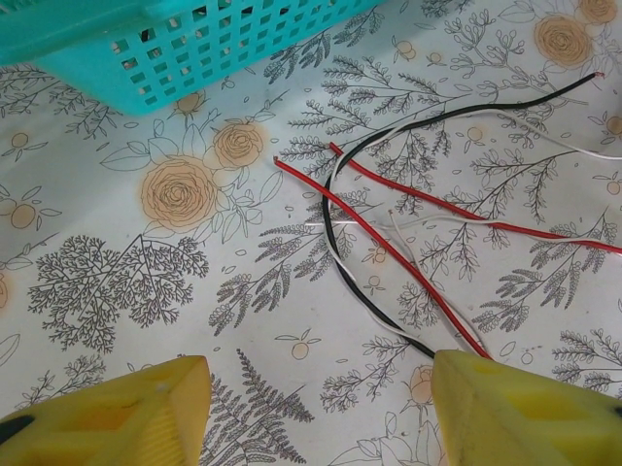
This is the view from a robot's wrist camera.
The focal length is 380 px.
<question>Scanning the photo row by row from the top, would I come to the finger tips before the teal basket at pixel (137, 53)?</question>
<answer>Nope</answer>
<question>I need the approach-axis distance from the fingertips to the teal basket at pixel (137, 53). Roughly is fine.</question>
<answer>9 centimeters</answer>
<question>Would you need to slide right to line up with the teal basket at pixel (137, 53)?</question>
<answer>Nope</answer>
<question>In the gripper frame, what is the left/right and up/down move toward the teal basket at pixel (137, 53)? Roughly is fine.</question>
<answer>Left by 7 centimeters; up by 7 centimeters</answer>
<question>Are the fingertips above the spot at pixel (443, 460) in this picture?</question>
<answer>Yep</answer>
